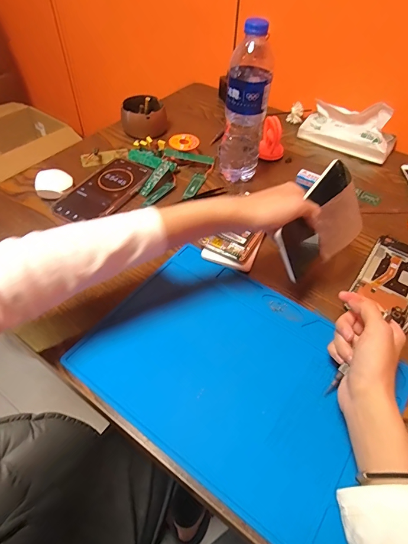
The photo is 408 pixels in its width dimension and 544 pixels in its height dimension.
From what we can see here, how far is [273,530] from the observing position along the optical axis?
29.5cm

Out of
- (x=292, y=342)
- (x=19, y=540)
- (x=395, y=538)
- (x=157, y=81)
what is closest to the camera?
(x=395, y=538)

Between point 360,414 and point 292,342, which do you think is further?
point 292,342

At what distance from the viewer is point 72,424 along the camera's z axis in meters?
0.625

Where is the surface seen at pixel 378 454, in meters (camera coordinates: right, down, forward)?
(0.139, 0.145, 0.276)

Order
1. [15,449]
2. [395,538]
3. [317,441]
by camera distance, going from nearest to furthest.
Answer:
1. [395,538]
2. [317,441]
3. [15,449]

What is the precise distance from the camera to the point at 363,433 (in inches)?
11.39

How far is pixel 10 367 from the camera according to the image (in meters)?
1.095

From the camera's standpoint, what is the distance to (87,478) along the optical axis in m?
0.522

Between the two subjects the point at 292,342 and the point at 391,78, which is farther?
the point at 391,78

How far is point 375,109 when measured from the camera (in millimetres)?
642

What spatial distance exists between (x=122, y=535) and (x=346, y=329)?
424mm

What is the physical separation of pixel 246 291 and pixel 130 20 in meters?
1.474

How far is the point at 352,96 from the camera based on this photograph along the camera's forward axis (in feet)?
3.170

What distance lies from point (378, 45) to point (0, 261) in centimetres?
104.5

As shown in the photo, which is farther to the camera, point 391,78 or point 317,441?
point 391,78

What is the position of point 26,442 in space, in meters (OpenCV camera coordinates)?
(-0.276, 0.264, 0.538)

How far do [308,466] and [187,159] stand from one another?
0.502 meters

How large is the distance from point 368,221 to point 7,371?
1.102 meters

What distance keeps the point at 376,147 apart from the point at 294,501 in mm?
603

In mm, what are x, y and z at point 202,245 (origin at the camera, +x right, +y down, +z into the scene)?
(-2, -37, 492)

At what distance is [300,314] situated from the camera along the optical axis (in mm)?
431

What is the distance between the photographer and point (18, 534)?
0.474 metres
